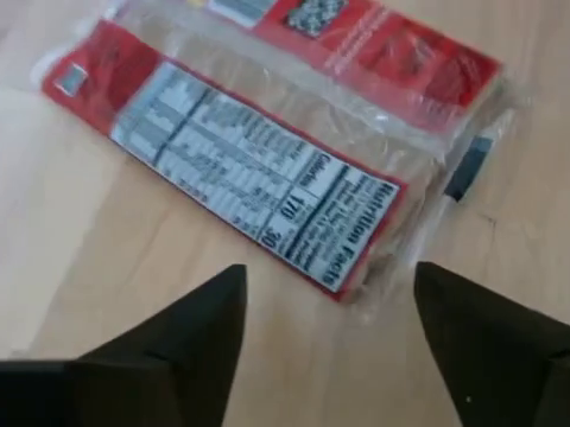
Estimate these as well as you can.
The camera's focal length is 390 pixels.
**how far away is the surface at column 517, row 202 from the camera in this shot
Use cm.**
~12.8 cm

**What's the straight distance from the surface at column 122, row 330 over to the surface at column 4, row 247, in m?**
~0.062 m

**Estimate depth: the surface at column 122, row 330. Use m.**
~0.132 m

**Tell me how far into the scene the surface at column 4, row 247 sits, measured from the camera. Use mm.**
~150 mm

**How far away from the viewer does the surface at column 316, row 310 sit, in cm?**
~12.5 cm

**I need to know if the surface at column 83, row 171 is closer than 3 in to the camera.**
No

